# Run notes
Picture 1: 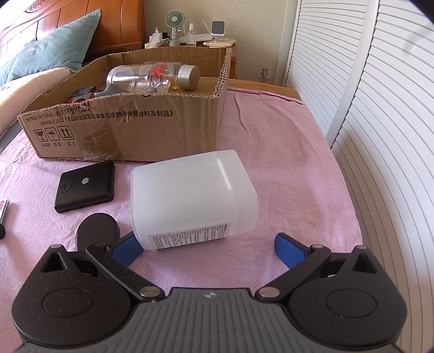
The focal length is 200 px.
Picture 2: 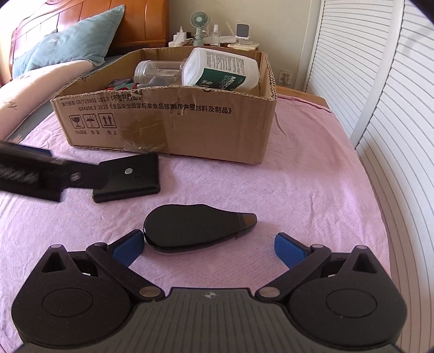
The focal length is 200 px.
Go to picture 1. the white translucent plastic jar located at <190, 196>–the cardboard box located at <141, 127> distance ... 8.4 centimetres
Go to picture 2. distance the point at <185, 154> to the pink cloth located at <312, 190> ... 13.5 centimetres
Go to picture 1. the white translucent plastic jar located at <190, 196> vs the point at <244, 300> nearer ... the point at <244, 300>
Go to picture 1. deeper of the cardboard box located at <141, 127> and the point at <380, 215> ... the point at <380, 215>
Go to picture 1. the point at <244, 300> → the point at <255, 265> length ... 9.2 centimetres
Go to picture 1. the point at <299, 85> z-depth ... 87.6 centimetres
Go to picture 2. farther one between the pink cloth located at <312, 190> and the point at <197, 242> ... the pink cloth located at <312, 190>
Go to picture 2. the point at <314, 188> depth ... 18.8 centimetres
